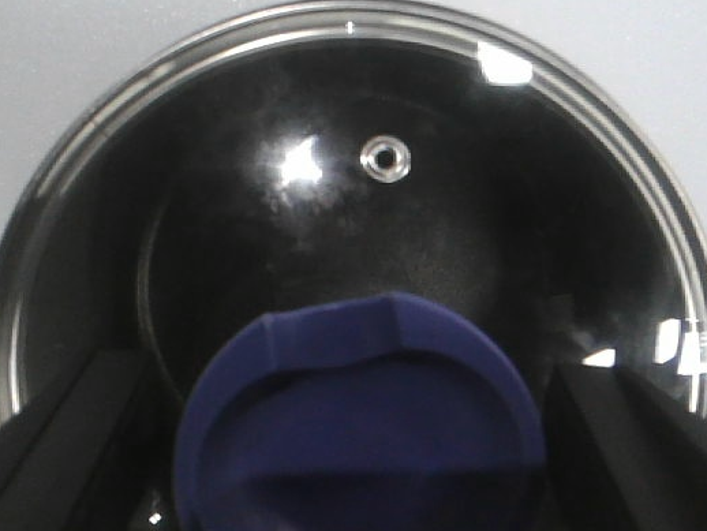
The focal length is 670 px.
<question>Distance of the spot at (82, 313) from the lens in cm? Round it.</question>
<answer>19</answer>
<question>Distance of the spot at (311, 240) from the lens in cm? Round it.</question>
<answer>24</answer>
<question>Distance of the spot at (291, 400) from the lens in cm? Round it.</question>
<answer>11</answer>
